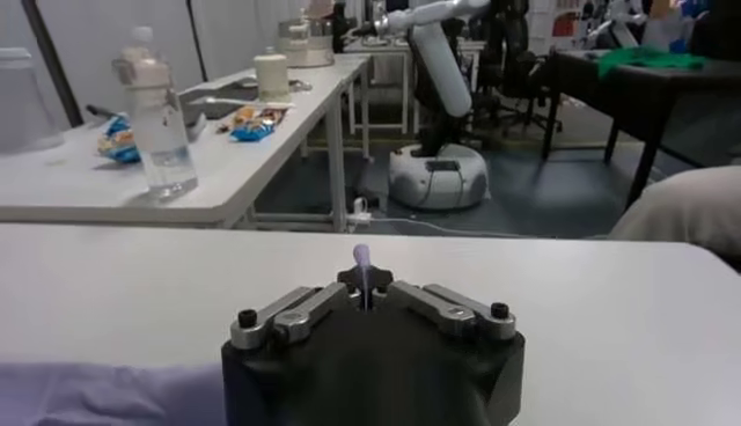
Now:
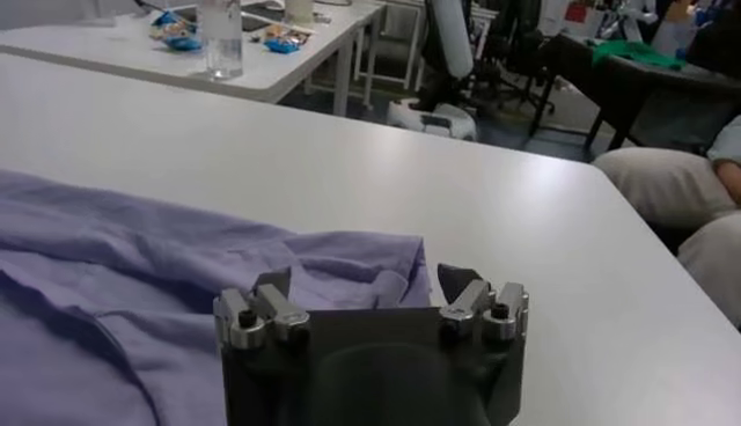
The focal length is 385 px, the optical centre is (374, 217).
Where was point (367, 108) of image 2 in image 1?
[368, 160]
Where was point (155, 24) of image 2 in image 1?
[107, 134]
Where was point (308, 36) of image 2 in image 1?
[285, 112]
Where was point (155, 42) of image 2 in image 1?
[100, 158]
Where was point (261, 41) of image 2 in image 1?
[229, 130]
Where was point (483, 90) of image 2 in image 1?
[484, 121]
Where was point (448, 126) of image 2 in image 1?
[457, 169]
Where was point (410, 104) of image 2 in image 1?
[412, 152]
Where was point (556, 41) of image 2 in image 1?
[553, 60]
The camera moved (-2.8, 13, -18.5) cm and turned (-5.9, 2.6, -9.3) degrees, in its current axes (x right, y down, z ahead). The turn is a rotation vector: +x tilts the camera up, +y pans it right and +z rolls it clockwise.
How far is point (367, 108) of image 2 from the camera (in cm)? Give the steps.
Match in image 1: (368, 160)
Lens distortion: small
Without the rotation = (368, 160) rotated by (5.9, -2.6, 9.3) degrees = (363, 117)
Disparity in y = 117 - 108 = 9 px, too small to triangulate
Depth by eye ≈ 316.2 cm
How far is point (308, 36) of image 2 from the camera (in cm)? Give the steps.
Match in image 1: (285, 112)
Lens distortion: small
Without the rotation = (285, 112) rotated by (5.9, -2.6, 9.3) degrees = (285, 51)
Disparity in x = 285 - 308 = -23 px
Pixels from centre = 285 - 374 = -89 px
Depth = (focal length × move right - pixels from centre × move ahead) / disparity = (385 × (-2.8) - (-89) × (-18.5)) / (-23) = (-1078 - 1646.5) / (-23) = -2724.5 / (-23) = 118.5 cm
